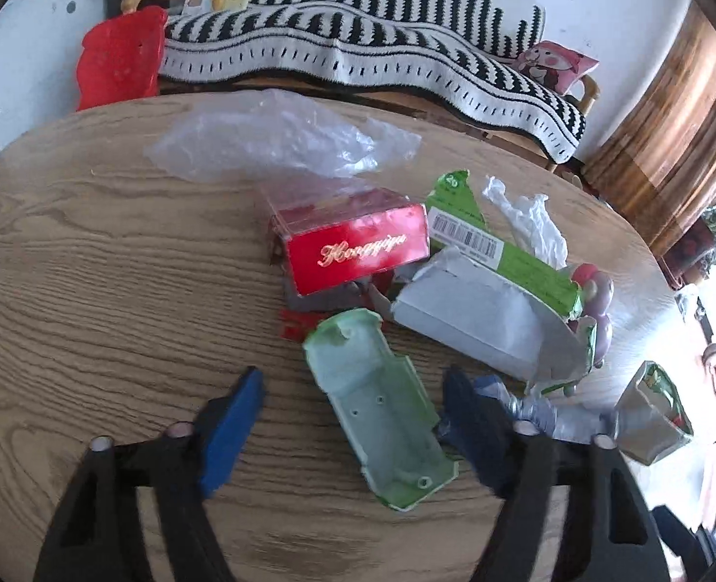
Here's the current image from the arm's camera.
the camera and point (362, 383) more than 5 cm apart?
Yes.

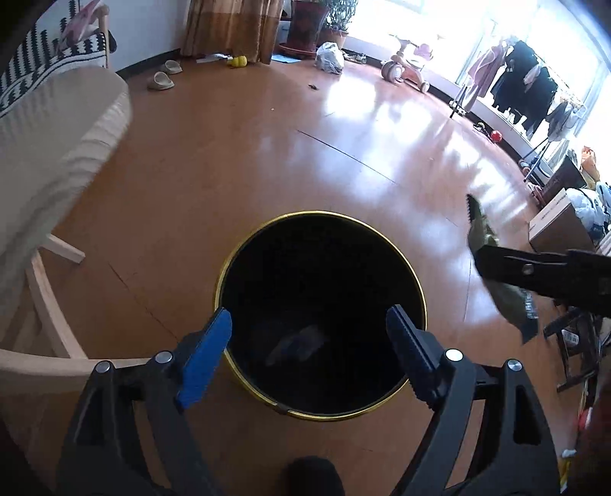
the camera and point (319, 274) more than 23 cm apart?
Yes.

